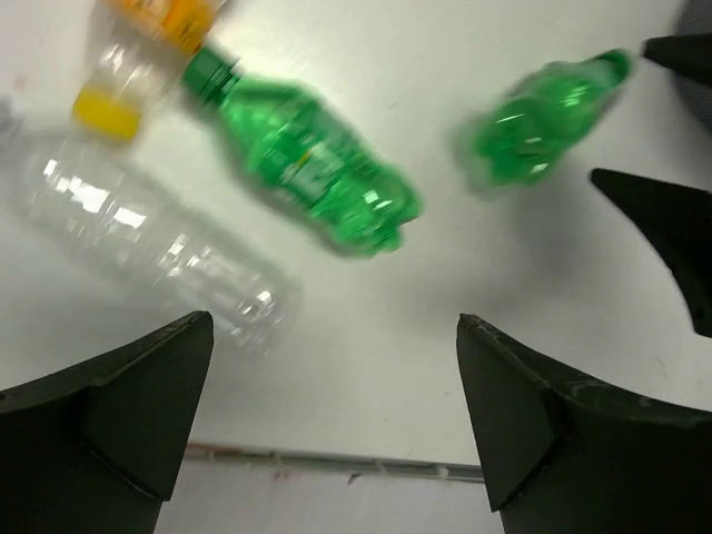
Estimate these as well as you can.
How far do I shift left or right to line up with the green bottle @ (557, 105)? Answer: Measured sideways from the fingers, the position of the green bottle @ (557, 105) is 147 mm to the right.
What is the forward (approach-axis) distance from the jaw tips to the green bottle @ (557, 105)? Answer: Looking down the gripper's axis, the fingertips are behind the green bottle @ (557, 105) by 193 mm.
